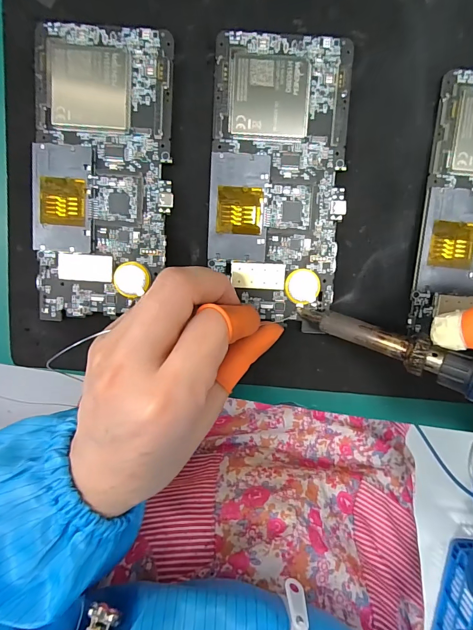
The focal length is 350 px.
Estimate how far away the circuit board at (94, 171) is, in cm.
19.2
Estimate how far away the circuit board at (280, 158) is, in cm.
19.2
